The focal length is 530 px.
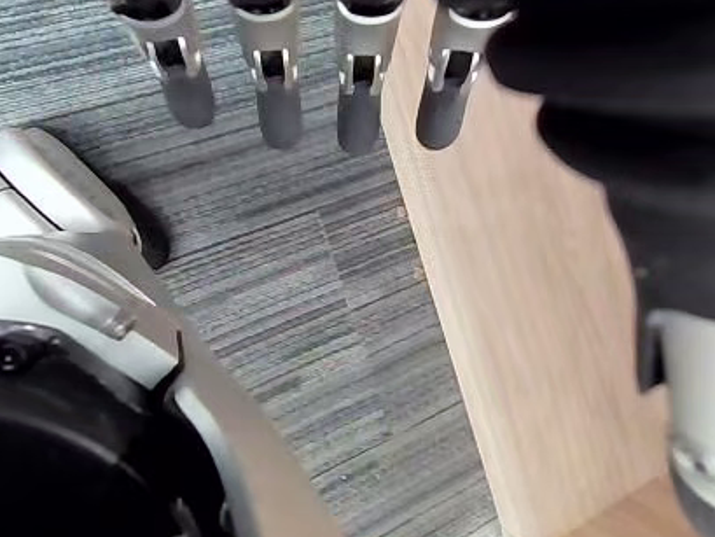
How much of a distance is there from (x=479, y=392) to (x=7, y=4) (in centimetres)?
68.3

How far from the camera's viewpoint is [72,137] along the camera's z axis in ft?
1.764

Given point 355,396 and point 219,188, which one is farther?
point 355,396

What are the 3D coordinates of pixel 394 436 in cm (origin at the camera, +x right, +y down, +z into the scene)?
(4.8, 21.7, 70.5)

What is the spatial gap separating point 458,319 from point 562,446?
0.230m

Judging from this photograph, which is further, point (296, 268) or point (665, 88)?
point (296, 268)

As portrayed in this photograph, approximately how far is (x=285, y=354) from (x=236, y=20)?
0.552 meters

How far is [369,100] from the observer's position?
0.506ft

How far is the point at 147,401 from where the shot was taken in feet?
0.422

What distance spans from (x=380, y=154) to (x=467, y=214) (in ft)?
0.436

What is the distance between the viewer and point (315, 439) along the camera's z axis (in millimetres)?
664

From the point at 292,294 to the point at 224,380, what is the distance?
50.0 centimetres

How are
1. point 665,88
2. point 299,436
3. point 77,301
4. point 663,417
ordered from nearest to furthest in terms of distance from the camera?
point 665,88
point 77,301
point 299,436
point 663,417

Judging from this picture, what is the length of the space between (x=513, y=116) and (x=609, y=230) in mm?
210

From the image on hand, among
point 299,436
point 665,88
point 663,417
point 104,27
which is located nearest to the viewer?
point 665,88

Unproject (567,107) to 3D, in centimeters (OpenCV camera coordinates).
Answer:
(2.2, -1.7, 5.7)

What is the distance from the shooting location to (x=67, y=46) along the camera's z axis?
1.734ft

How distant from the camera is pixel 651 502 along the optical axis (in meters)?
0.718

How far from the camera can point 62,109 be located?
53.2cm

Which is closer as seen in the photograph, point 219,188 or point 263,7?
point 263,7

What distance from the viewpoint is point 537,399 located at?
705 mm

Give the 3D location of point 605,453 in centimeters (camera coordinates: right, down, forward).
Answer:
(33.8, 25.1, 75.1)

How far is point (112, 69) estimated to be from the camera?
54.6cm
